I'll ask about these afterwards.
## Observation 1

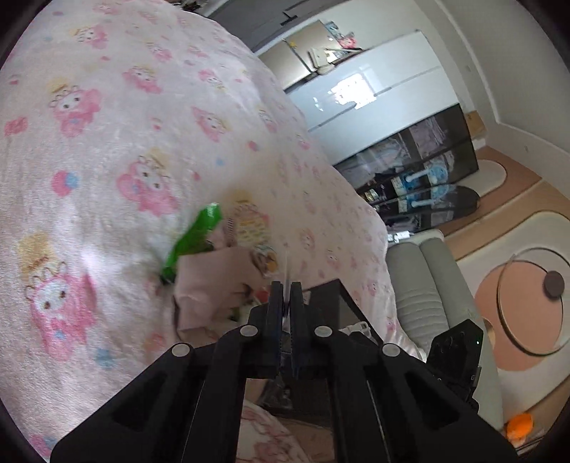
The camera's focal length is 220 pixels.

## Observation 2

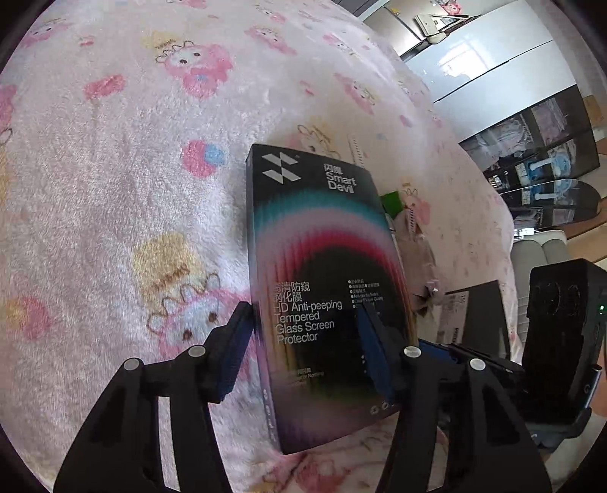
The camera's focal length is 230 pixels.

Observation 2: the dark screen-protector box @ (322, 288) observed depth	11.3 centimeters
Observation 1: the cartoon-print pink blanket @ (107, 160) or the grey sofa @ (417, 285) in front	The cartoon-print pink blanket
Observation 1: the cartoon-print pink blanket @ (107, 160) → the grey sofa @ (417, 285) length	146.0 centimeters
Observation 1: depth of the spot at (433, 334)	83.8 centimeters
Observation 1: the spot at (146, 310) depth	17.7 centimeters
